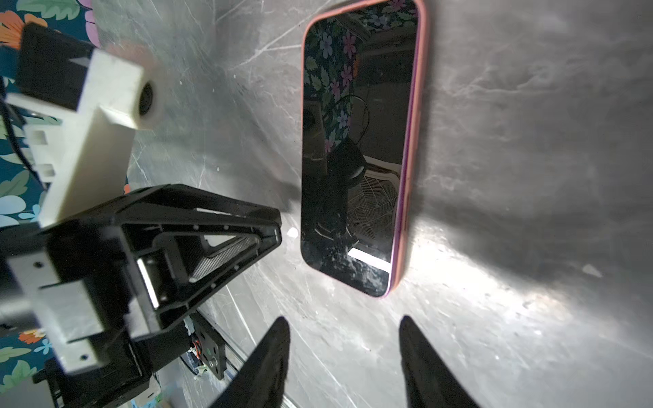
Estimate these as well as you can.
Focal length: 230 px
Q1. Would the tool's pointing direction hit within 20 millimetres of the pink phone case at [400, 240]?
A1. No

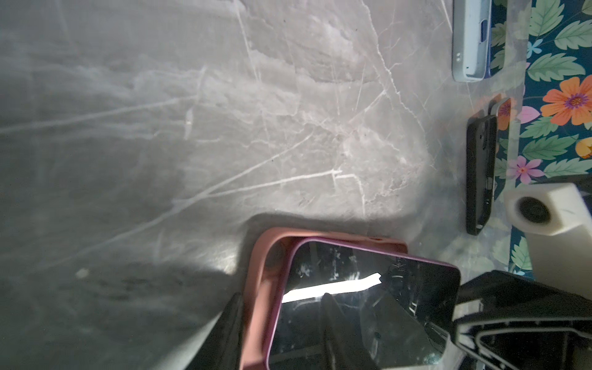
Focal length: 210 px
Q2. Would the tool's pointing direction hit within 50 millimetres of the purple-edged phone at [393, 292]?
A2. No

